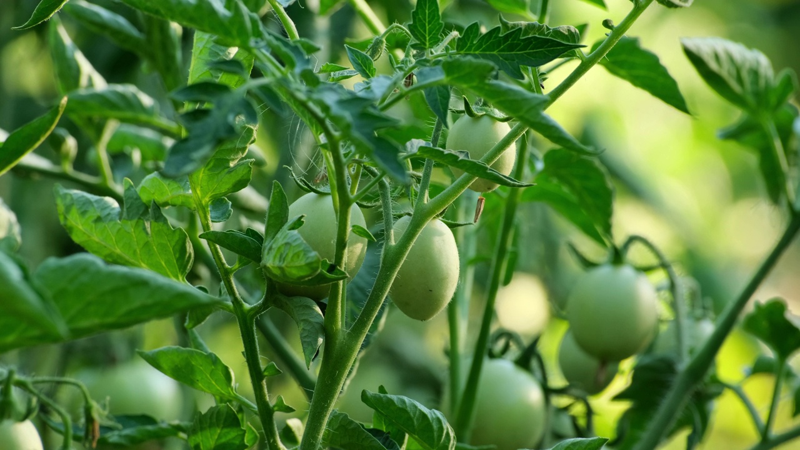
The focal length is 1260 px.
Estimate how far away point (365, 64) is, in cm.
56.3
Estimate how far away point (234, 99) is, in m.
0.475
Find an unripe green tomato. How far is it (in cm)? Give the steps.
Pixel: (325, 239)
Opposite edges: (323, 298), (326, 195)
Span in pixels = √((326 - 323)² + (298 - 195)²) = 103 px
True span ≈ 4.8 cm
Distance from the camera = focal length × true span / span in pixels = 1260 × 4.8 / 103 = 58.7 cm
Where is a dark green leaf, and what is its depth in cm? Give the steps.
Pixel: (125, 232)
Opposite edges: (57, 202), (191, 261)
Span in pixels = √((191 - 57)² + (261 - 202)²) = 146 px
True span ≈ 6.8 cm
Distance from the camera = focal length × true span / span in pixels = 1260 × 6.8 / 146 = 58.7 cm
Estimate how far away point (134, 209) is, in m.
0.583
